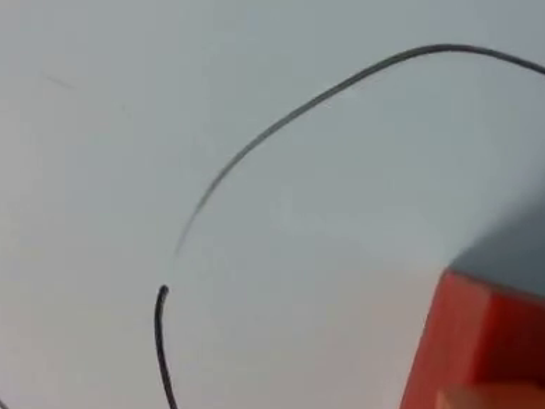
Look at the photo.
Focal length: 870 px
The segment joining the circle at (287, 129) and the red cube at (528, 335) has a length of 0.079 m.
The camera is separated from the red cube at (528, 335) by 0.134 m.
In this image, the depth of the circle at (287, 129) is roughly 0.194 m.
Depth-wise, point (149, 206) exceeds point (436, 347) by 0.026 m.
The depth of point (26, 93) is 0.195 m.
Between point (149, 206) and point (241, 368), the distance is 0.041 m.
From the lens, point (540, 159) is about 0.192 m away.
